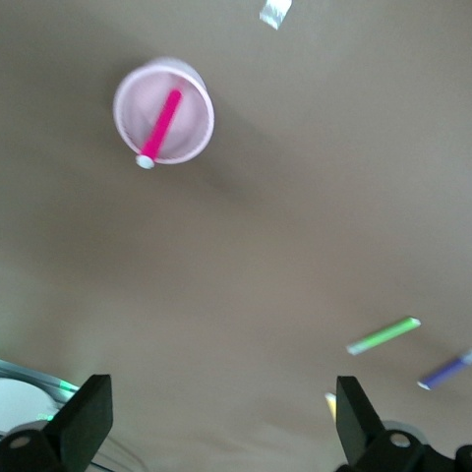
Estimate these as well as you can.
Prompt: The pink marker, left or right of the fingertips, and how much?
[A] 0.086 metres to the right
[B] 0.086 metres to the left
Response: [B]

Prompt: Forward distance along the gripper's axis, fingertips to the pink marker?
[A] 0.214 metres
[B] 0.140 metres
Response: [A]

Prompt: Does the hand have to go higher or lower in its camera image to point at the pink marker?
[A] up
[B] down
Response: [A]

